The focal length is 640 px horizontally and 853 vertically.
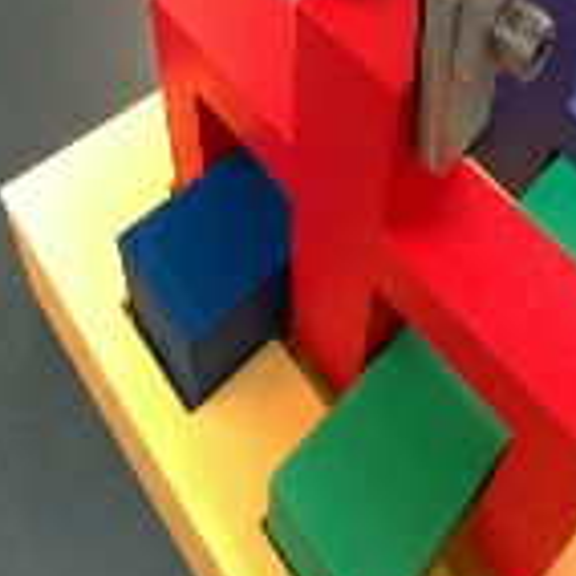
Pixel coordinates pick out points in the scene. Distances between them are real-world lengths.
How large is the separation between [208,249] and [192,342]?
2.4 cm

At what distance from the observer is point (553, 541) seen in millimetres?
150

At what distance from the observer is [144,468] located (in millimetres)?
224

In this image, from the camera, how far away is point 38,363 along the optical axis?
267mm

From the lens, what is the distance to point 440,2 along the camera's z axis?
10.6 cm

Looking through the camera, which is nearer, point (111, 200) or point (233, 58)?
point (233, 58)

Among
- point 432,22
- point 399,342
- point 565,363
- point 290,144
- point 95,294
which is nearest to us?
point 432,22

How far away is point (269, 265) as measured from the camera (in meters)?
0.191

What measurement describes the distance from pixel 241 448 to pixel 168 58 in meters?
0.093

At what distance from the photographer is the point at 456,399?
0.569 feet

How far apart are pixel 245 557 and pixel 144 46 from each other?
241 millimetres

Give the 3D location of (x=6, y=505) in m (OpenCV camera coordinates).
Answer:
(-0.100, 0.057, 0.242)

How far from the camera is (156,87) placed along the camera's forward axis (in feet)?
1.111

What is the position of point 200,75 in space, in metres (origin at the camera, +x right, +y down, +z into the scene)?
(-0.025, -0.047, 0.185)

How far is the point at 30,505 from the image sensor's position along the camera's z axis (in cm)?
24.2

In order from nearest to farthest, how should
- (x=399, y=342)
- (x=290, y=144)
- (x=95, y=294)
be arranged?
(x=290, y=144), (x=399, y=342), (x=95, y=294)

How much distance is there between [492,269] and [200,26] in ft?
0.322

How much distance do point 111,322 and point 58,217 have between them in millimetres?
40

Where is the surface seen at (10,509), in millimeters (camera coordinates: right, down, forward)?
(-98, 58, 242)

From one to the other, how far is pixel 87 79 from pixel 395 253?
0.247m

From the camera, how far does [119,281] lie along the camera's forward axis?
0.220 metres

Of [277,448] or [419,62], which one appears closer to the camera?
[419,62]
